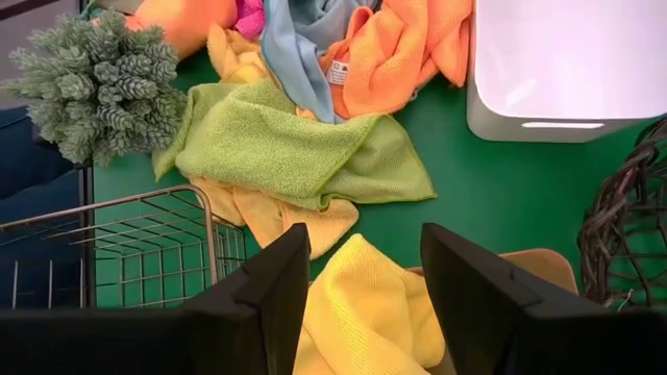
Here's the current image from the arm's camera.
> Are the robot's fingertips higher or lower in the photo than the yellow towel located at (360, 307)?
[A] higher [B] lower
[A] higher
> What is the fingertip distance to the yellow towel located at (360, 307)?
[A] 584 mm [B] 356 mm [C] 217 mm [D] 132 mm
[D] 132 mm
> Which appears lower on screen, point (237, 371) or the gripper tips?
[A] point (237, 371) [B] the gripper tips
[A] point (237, 371)
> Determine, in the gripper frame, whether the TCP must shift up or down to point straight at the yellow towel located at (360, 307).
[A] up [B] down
[B] down
